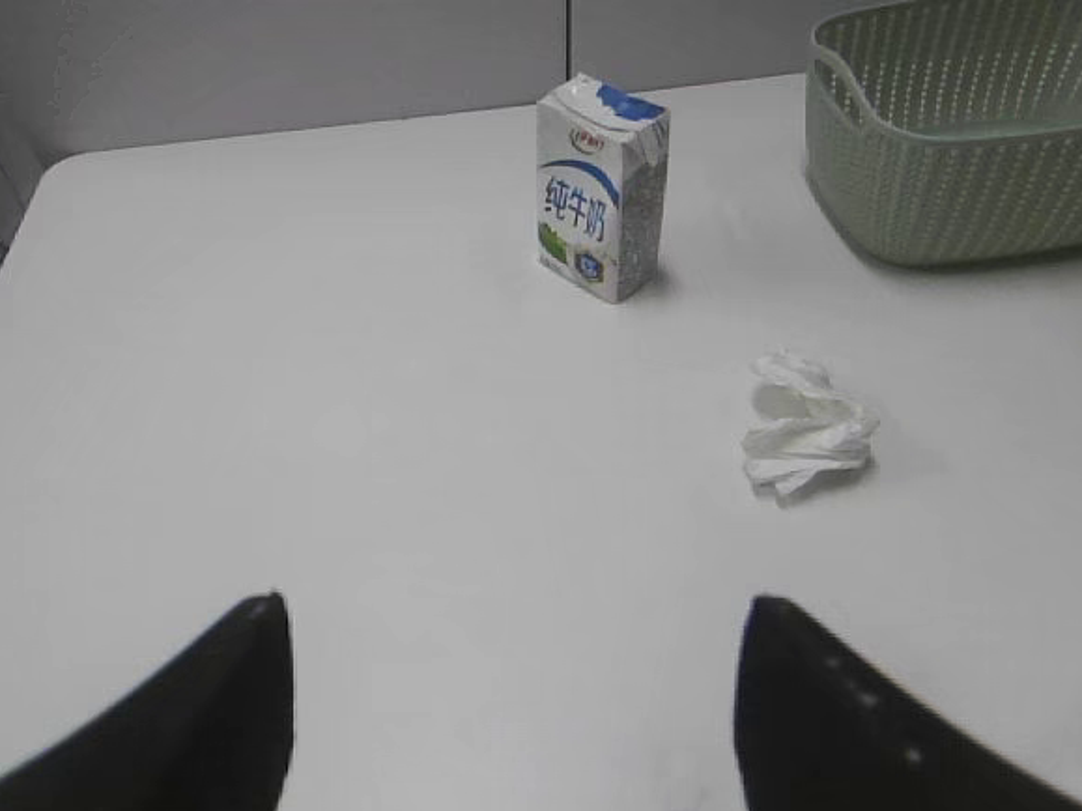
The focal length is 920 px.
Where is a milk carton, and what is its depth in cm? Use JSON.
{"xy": [604, 189], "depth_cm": 46.4}
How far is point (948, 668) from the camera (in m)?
0.35
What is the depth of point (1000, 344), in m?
0.47
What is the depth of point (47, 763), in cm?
8.0
